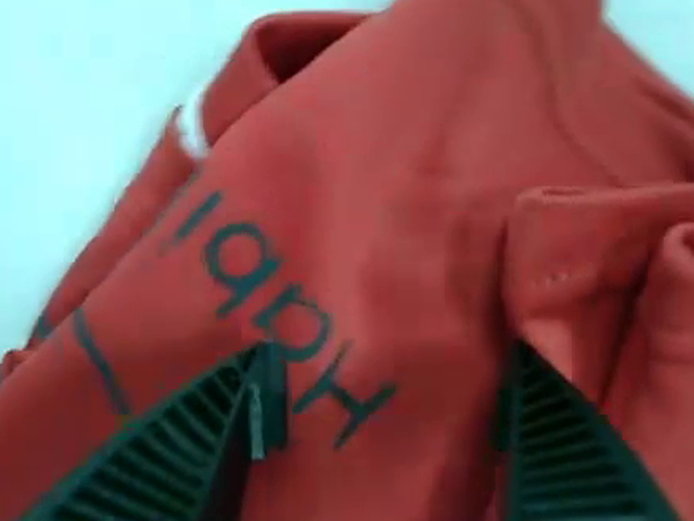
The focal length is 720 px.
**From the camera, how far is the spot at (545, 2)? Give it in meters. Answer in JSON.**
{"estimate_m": 0.120}

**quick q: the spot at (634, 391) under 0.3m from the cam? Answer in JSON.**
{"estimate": true}

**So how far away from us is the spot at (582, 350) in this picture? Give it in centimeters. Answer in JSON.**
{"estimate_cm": 13.0}

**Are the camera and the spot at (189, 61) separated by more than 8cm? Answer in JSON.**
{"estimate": true}

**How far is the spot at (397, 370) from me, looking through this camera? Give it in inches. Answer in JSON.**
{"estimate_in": 5.0}

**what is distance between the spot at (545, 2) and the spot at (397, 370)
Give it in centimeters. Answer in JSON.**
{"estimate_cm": 6.7}

